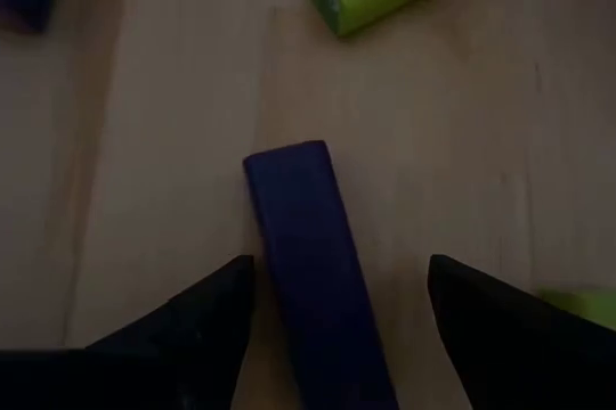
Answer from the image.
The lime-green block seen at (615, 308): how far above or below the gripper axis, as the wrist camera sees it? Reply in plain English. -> Move 0.006 meters down.
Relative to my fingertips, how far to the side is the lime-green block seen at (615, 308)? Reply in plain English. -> 0.077 meters right, roughly.
